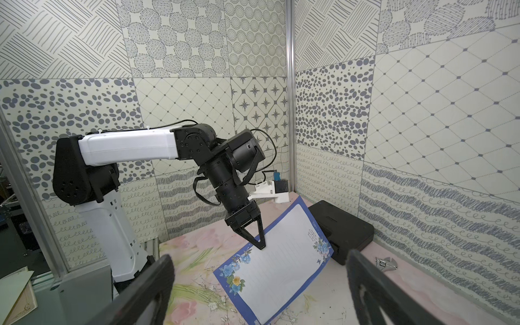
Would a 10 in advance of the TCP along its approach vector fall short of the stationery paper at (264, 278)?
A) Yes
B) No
B
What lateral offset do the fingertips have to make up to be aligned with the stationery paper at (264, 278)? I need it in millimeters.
12 mm to the right
